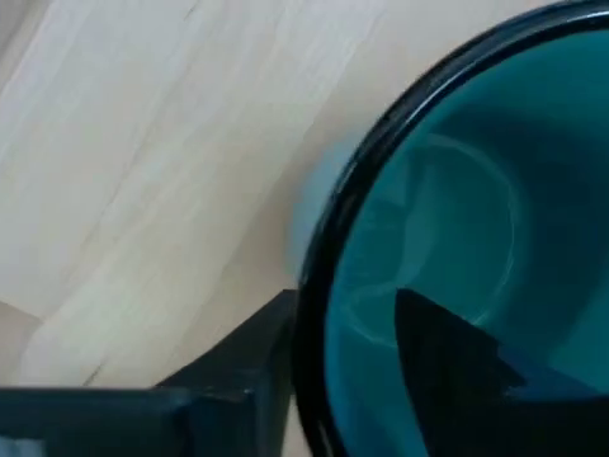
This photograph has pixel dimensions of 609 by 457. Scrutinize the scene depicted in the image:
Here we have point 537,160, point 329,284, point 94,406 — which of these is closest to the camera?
point 94,406

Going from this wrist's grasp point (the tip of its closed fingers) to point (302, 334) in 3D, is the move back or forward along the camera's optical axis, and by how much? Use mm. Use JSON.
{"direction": "back", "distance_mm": 41}

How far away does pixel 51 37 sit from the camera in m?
0.134

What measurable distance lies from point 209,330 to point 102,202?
0.201 feet

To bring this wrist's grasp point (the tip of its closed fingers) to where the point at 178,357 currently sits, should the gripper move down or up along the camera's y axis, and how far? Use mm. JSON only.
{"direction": "down", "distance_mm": 30}

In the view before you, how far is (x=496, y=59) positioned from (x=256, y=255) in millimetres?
109

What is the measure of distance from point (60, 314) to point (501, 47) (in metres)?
0.158

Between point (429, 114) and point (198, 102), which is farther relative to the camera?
point (198, 102)

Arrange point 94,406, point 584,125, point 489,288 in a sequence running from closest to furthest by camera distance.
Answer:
point 94,406 → point 584,125 → point 489,288

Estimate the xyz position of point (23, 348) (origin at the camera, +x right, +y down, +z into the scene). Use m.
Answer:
(-0.103, 0.044, 0.148)

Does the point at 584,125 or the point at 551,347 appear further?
the point at 551,347

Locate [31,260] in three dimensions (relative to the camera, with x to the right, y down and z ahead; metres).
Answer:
(-0.097, 0.011, 0.144)

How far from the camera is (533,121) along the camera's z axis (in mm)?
115

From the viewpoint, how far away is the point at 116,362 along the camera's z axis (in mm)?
154

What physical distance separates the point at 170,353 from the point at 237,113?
0.094 m

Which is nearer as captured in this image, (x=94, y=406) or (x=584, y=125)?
(x=94, y=406)

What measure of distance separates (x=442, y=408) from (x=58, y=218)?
0.445ft

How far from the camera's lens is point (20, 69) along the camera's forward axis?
0.134 m

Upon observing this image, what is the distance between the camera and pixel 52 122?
0.454 ft

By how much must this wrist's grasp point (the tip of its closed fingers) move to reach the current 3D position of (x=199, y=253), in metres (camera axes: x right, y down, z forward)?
(-0.050, -0.011, 0.044)

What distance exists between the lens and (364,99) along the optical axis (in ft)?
0.505

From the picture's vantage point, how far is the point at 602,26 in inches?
2.60

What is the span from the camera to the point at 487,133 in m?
0.131

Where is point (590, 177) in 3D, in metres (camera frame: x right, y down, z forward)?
(0.086, -0.015, 0.122)

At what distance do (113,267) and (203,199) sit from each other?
0.134ft

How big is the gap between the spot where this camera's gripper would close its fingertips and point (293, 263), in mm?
53

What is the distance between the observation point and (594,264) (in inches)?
5.02
